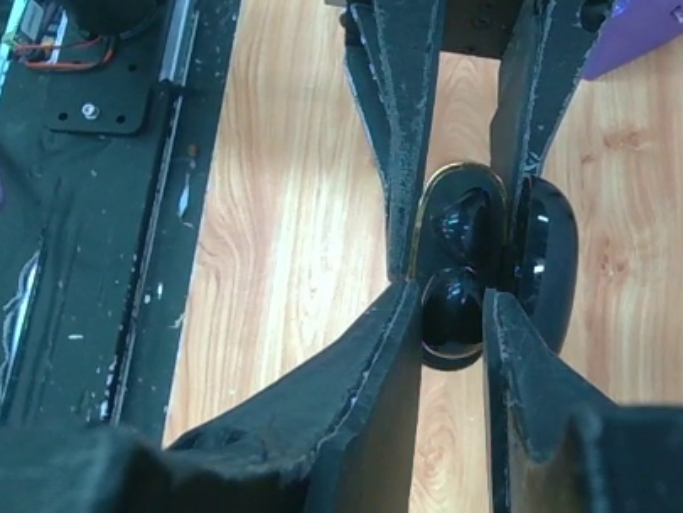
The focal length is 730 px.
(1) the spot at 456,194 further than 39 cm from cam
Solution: No
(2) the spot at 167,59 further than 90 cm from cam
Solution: No
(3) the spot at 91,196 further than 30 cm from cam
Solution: Yes
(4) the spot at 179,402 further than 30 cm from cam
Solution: Yes
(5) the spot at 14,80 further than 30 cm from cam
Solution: Yes
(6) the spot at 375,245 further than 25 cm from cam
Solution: Yes
